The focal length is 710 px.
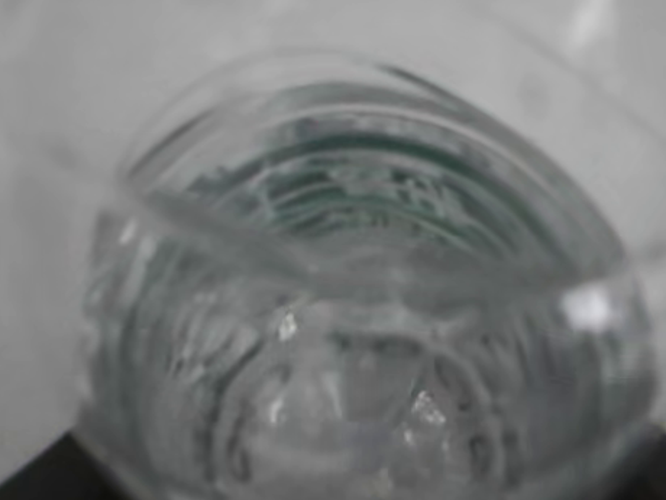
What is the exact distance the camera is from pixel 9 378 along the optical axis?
0.170 metres

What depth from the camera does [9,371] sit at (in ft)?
0.561

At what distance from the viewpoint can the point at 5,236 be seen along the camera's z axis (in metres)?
0.191

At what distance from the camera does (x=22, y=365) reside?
172 mm

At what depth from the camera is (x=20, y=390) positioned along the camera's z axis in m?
0.169

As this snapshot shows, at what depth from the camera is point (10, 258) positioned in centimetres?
18.7

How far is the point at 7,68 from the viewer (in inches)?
8.80
